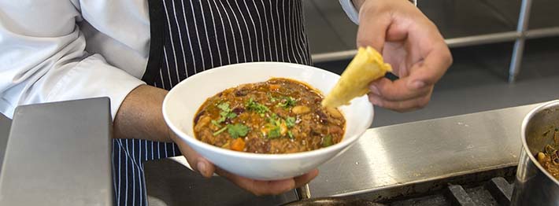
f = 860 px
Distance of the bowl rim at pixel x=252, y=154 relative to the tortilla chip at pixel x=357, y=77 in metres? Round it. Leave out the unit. 0.15
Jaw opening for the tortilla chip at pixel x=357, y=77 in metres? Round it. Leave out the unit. 0.04
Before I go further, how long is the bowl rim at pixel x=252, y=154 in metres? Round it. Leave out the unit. 0.22
